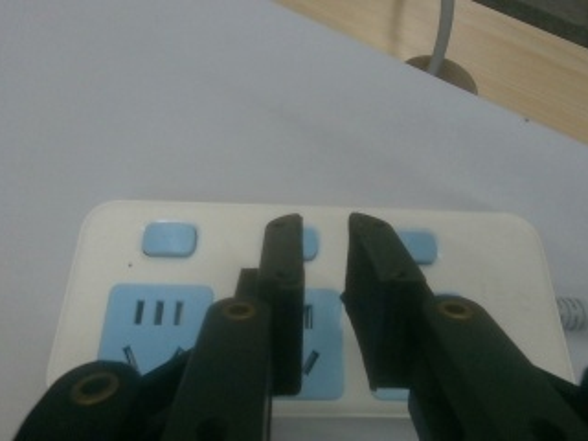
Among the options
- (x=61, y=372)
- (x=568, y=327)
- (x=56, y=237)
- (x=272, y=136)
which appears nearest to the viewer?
(x=61, y=372)

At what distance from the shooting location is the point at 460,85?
23.9 cm

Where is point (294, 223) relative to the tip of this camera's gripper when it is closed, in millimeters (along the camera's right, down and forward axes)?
(-7, -8, -15)

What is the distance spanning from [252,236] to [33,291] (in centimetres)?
9.4

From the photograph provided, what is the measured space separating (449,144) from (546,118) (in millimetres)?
85

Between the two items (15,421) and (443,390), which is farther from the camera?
(15,421)

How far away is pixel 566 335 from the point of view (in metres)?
0.16

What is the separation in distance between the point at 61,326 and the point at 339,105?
15.4 cm

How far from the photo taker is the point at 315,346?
0.412 ft

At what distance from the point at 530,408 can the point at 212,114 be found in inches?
6.99

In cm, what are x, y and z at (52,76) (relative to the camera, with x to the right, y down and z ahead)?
(-12.2, -7.3, 19.8)

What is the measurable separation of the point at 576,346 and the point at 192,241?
15.6 centimetres

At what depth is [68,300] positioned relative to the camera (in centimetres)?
12.7

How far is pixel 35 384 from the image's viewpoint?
143mm

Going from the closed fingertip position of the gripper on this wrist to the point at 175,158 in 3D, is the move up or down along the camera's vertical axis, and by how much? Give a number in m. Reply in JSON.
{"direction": "up", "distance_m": 0.037}

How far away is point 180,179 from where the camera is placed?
0.591 ft

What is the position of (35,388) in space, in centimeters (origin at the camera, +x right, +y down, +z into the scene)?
(-9.4, 6.1, 14.3)

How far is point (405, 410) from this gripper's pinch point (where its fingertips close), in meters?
0.06

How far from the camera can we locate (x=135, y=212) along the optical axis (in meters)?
0.14

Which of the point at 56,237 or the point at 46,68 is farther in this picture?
the point at 46,68

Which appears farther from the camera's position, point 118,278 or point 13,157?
point 13,157

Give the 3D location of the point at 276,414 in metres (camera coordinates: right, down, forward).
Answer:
(-0.005, 0.058, 0.118)

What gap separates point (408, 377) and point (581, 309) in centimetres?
10.5

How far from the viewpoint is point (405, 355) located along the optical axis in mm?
78

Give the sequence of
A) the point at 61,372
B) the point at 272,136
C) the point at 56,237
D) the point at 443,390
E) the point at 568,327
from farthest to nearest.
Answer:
the point at 272,136 → the point at 56,237 → the point at 568,327 → the point at 61,372 → the point at 443,390

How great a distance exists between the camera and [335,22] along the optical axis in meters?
0.26

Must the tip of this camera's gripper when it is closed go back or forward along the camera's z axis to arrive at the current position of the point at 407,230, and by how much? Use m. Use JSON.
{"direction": "forward", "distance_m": 0.029}
